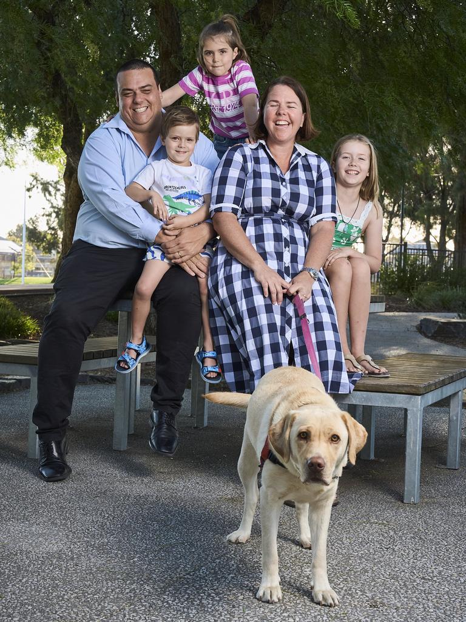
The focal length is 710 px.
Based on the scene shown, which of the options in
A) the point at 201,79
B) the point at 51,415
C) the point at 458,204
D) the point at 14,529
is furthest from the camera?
the point at 458,204

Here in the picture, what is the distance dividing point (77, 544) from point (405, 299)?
17.3m

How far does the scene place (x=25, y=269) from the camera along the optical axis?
61656 mm

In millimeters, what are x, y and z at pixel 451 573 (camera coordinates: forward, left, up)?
(2893, -889, -1070)

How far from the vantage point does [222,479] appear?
4270mm

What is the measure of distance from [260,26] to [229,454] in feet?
17.6

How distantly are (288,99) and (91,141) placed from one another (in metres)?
1.31

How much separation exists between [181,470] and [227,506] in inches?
31.1

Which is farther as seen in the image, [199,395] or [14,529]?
[199,395]

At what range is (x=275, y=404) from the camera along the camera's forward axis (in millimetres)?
2846

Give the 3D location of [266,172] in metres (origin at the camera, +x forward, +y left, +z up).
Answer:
(4.08, -0.19, 0.79)

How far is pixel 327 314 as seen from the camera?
389cm

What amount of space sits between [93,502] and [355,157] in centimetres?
260

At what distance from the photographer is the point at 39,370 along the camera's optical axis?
3.99 m

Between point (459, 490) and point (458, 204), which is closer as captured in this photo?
point (459, 490)

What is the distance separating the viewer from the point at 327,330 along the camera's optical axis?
385 centimetres

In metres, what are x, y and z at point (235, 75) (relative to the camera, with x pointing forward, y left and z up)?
(4.95, -0.02, 1.65)

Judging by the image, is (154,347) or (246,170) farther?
(154,347)

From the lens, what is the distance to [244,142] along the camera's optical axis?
14.8 feet

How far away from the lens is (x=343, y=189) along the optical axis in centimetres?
459

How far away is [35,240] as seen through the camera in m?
68.1

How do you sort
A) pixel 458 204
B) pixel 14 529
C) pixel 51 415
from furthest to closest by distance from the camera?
pixel 458 204, pixel 51 415, pixel 14 529

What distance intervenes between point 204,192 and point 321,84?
3.31m
